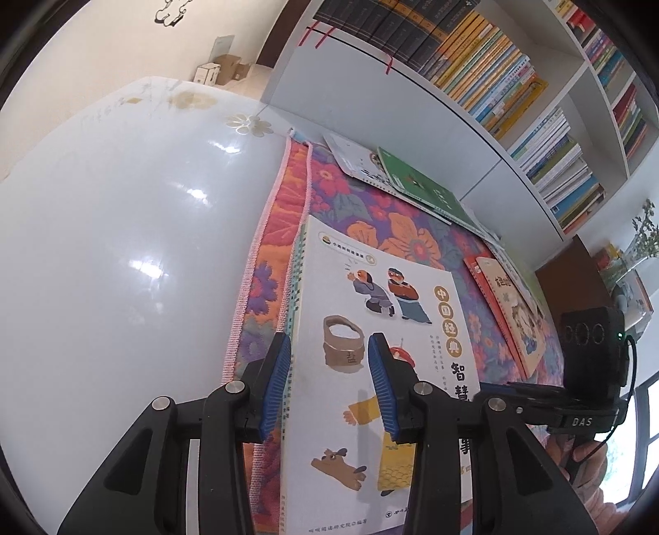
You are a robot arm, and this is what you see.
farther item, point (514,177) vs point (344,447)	point (514,177)
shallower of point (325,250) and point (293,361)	point (293,361)
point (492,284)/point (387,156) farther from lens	point (387,156)
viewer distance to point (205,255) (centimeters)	18
